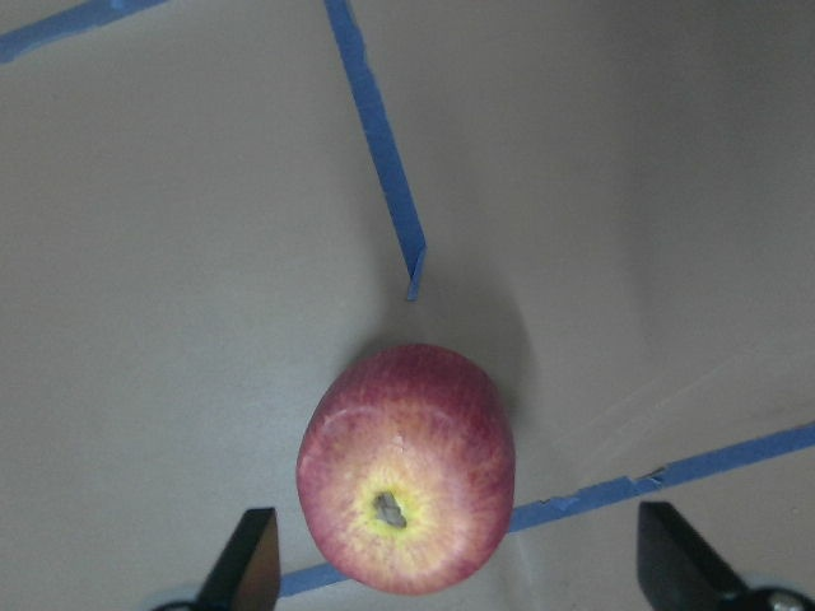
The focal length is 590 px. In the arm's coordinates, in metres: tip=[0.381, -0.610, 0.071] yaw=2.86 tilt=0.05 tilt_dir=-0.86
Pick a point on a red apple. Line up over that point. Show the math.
Red apple: at (405, 461)
Going straight down, the gripper lands at: (452, 501)
Error right in the image ≈ -0.013 m
Error up in the image ≈ 0.011 m
Image right, in the arm's axes = (cos(yaw), sin(yaw)) = (cos(2.86), sin(2.86)) = (-0.961, 0.278)
Image up, in the arm's axes = (-sin(yaw), cos(yaw)) = (-0.278, -0.961)
Move = error right · image right + error up · image up = -0.013 · (-0.961, 0.278) + 0.011 · (-0.278, -0.961) = (0.009, -0.014) m
Target = tip + move = (0.381, -0.610) + (0.009, -0.014) = (0.390, -0.624) m
Length of the move = √(0.009² + (-0.014)²) = 0.017 m
Lined up before the move (within 0.02 m)? 0.017 < 0.02, so yes
